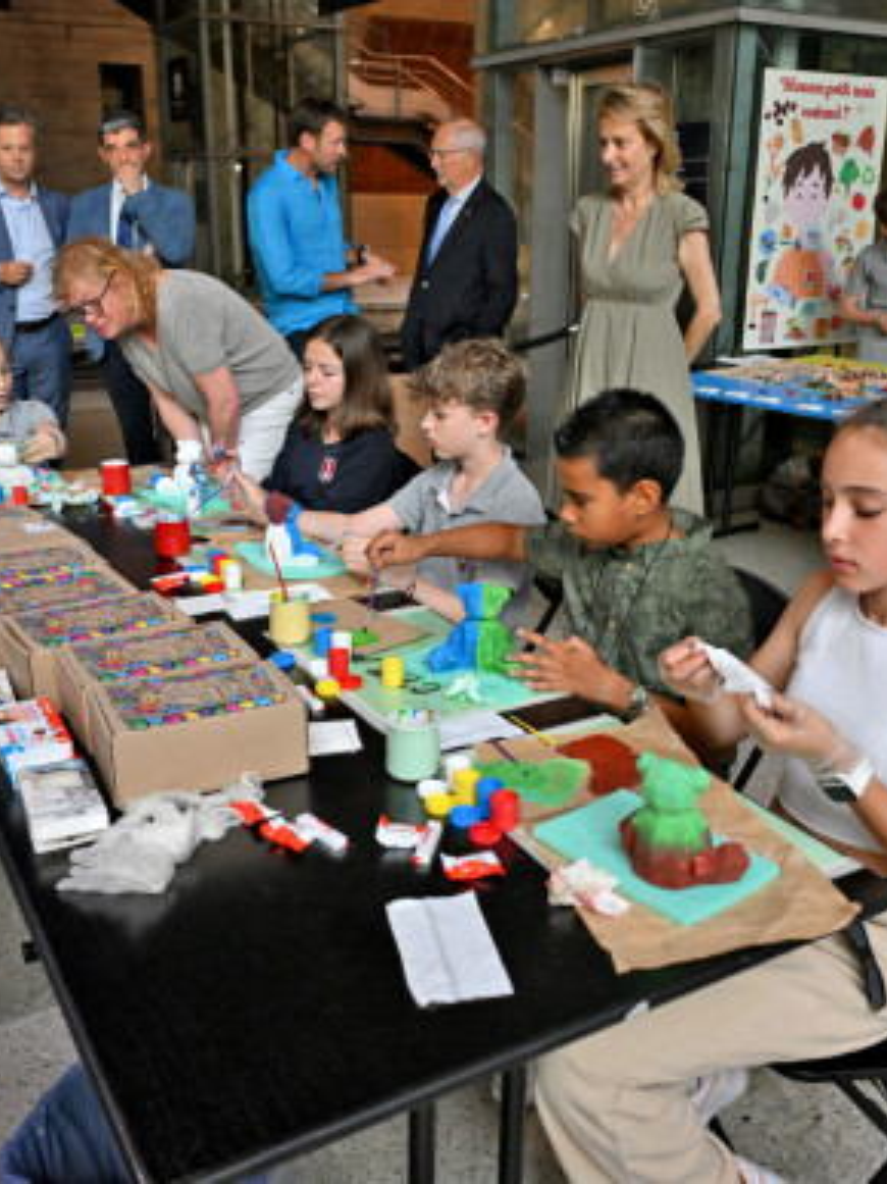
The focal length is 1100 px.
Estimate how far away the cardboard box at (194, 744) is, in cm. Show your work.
Endpoints: (82, 744), (305, 704)
Actual size ≈ 30.5 cm
Size in pixels = sqrt((305 - 82)^2 + (744 - 704)^2) = 227 px
Distance from the camera = focal length * actual size / size in pixels = 1100 * 30.5 / 227 = 147.8 cm
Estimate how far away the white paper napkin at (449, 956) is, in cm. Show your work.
Endpoints: (430, 897), (462, 1004)
Actual size ≈ 11.8 cm
Size in pixels = sqrt((462 - 430)^2 + (1004 - 897)^2) = 112 px
Distance from the camera = focal length * actual size / size in pixels = 1100 * 11.8 / 112 = 115.9 cm
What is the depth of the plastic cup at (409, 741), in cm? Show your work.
Endpoints: (412, 709), (412, 784)
Actual size ≈ 10.3 cm
Size in pixels = 784 - 709 = 75 px
Distance from the camera = focal length * actual size / size in pixels = 1100 * 10.3 / 75 = 151.1 cm
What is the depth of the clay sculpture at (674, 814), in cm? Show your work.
Endpoints: (676, 759), (676, 890)
Actual size ≈ 15.0 cm
Size in pixels = 890 - 759 = 131 px
Distance from the camera = focal length * actual size / size in pixels = 1100 * 15.0 / 131 = 126.0 cm
